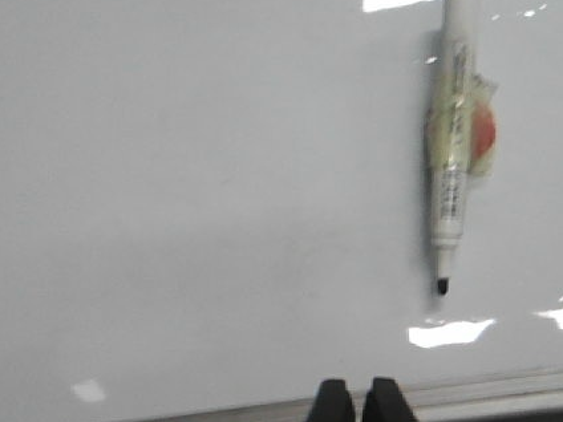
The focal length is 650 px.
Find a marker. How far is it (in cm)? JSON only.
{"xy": [449, 134], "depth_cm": 27.5}
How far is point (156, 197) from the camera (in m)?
0.300
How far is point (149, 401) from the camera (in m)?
0.292
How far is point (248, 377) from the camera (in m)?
0.292
